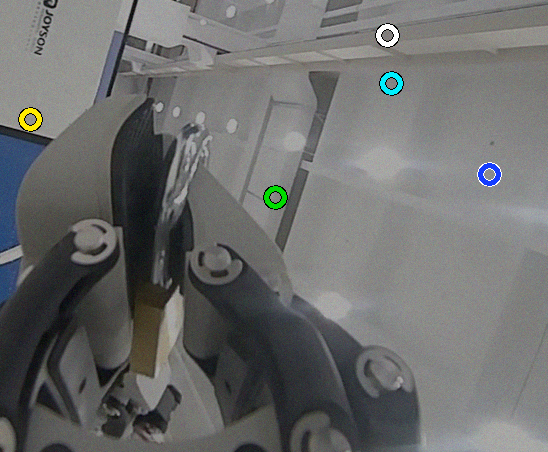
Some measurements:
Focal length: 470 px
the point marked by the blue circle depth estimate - 5.55 m
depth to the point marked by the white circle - 5.66 m
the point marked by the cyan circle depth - 6.55 m
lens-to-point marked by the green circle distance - 8.10 m
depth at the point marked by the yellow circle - 2.82 m
